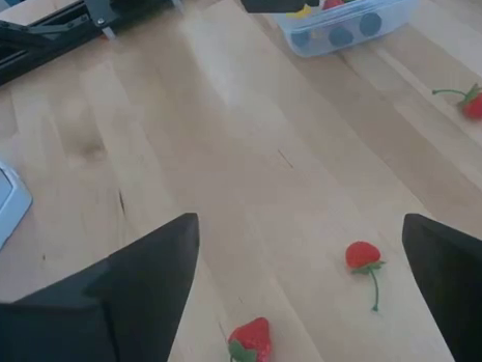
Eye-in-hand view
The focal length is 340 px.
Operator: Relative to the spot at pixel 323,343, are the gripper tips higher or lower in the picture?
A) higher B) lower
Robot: A
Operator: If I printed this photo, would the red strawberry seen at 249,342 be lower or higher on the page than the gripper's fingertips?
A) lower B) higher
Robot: A
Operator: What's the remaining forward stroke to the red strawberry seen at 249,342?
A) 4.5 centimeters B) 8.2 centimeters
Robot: B
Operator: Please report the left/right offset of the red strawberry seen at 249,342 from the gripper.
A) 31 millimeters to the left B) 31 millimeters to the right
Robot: A
